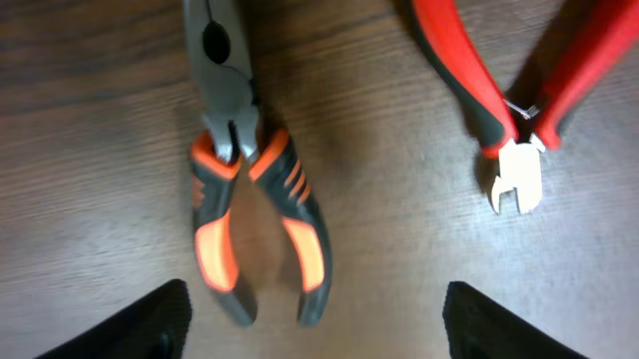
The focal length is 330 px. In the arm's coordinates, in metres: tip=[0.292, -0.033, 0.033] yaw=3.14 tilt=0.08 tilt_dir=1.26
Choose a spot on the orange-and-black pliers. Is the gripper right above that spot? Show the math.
Orange-and-black pliers: pixel (294, 187)
Spot straight below the gripper: (318, 234)
Offset right in the image ~ -0.009 m
Offset up in the image ~ 0.019 m
Image right, in the arm's axes = (cos(yaw), sin(yaw)) = (cos(3.14), sin(3.14)) = (-1.000, 0.002)
Image up, in the arm's axes = (-sin(yaw), cos(yaw)) = (-0.002, -1.000)
Move = offset right * image right + offset up * image up = -0.009 * (-1.000, 0.002) + 0.019 * (-0.002, -1.000) = (0.009, -0.019) m
Target = tip + move = (0.292, -0.033) + (0.009, -0.019) = (0.301, -0.052) m
Distance to move = sqrt(0.009**2 + (-0.019)**2) = 0.021 m
Lined up (within 0.02 m)? 0.021 >= 0.02, so no
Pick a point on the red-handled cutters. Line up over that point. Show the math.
Red-handled cutters: pixel (509, 119)
Spot straight below the gripper: (318, 234)
Offset right in the image ~ 0.059 m
Offset up in the image ~ 0.044 m
Image right, in the arm's axes = (cos(yaw), sin(yaw)) = (cos(3.14), sin(3.14)) = (-1.000, 0.002)
Image up, in the arm's axes = (-sin(yaw), cos(yaw)) = (-0.002, -1.000)
Move = offset right * image right + offset up * image up = 0.059 * (-1.000, 0.002) + 0.044 * (-0.002, -1.000) = (-0.059, -0.044) m
Target = tip + move = (0.292, -0.033) + (-0.059, -0.044) = (0.233, -0.077) m
Distance to move = sqrt((-0.059)**2 + (-0.044)**2) = 0.074 m
Already lined up (within 0.02 m)? 0.074 >= 0.02, so no
